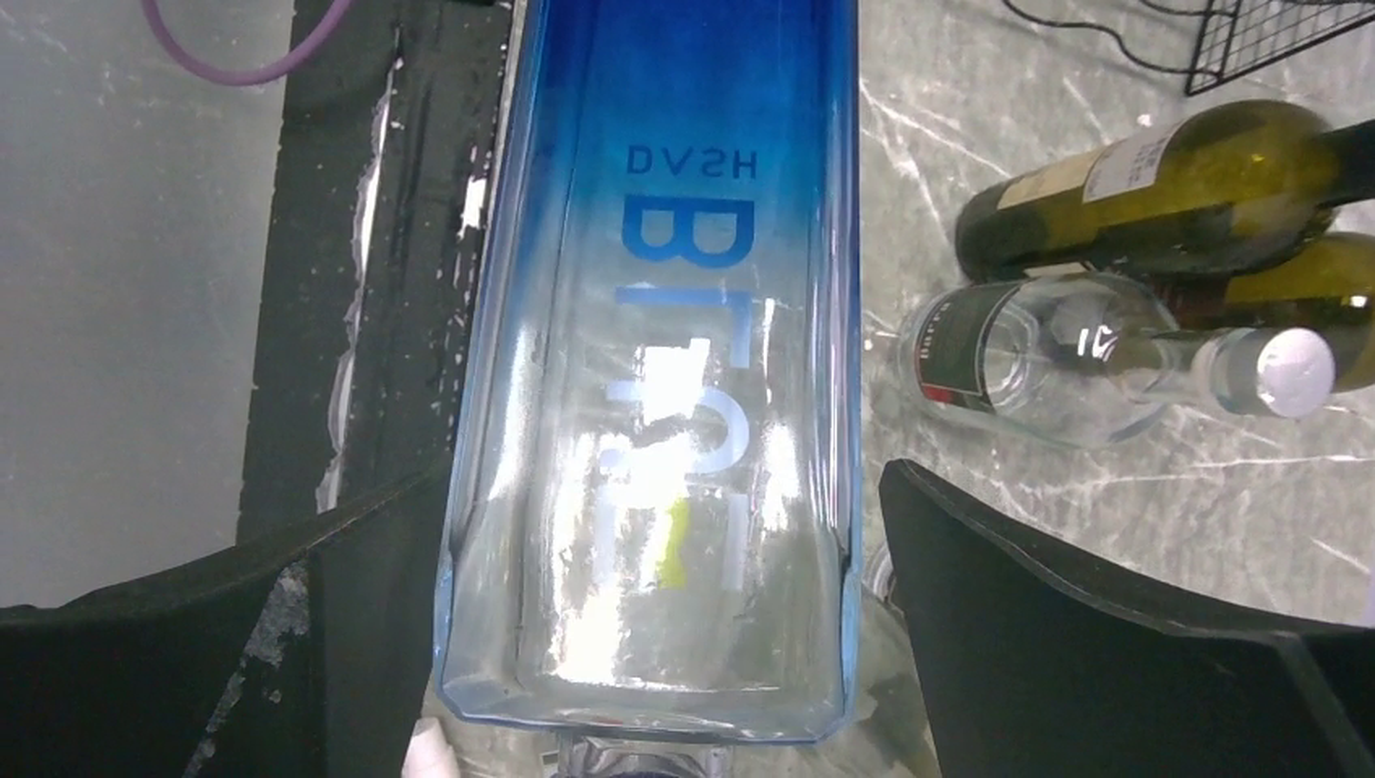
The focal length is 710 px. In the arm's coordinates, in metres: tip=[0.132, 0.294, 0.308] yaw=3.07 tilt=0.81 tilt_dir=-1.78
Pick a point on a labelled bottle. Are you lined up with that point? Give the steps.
Labelled bottle: at (1315, 292)
Where the gripper would land if lowered straight down: (673, 474)
Error right in the image ≈ 0.292 m
Error up in the image ≈ 0.048 m
Image right, in the arm's axes = (cos(yaw), sin(yaw)) = (cos(3.07), sin(3.07)) = (-0.997, 0.072)
Image up, in the arm's axes = (-sin(yaw), cos(yaw)) = (-0.072, -0.997)
Move = error right · image right + error up · image up = 0.292 · (-0.997, 0.072) + 0.048 · (-0.072, -0.997) = (-0.295, -0.027) m
Target = tip + move = (0.132, 0.294) + (-0.295, -0.027) = (-0.163, 0.267) m
Length of the move = √((-0.295)² + (-0.027)²) = 0.296 m
Lined up (within 0.02 m)? 0.296 ≥ 0.02, so no
